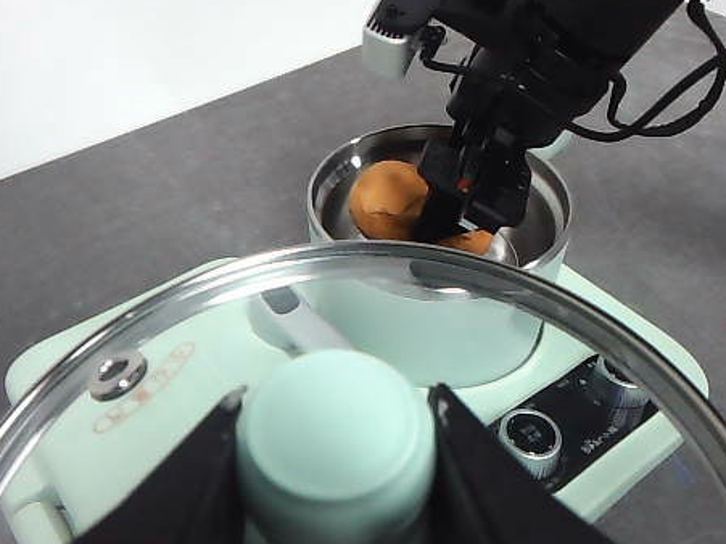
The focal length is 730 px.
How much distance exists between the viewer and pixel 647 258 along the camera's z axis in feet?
1.987

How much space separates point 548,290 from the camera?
18.6cm

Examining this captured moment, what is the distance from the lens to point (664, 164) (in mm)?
699

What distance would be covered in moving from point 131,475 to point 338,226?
0.594ft

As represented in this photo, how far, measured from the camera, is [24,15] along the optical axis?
2.038 ft

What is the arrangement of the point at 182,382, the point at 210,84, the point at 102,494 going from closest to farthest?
1. the point at 102,494
2. the point at 182,382
3. the point at 210,84

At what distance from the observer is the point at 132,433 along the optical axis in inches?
15.08

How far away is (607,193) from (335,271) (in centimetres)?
52.8

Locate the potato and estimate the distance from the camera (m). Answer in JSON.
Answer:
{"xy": [383, 195], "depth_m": 0.444}

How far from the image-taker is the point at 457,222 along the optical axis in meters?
0.422

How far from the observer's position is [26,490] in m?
0.370

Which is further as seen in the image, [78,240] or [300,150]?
[300,150]

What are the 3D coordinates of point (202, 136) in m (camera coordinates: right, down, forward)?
(-0.166, -0.140, 0.742)

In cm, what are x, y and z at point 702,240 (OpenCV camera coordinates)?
(28.2, -2.7, 62.2)

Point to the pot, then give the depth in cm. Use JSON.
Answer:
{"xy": [340, 198], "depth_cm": 46.2}

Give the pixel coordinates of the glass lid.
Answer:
(82,498)

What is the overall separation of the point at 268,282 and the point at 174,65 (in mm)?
612

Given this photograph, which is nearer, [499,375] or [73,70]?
[499,375]

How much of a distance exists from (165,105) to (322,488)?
719 millimetres

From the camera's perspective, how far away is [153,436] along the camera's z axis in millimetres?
382
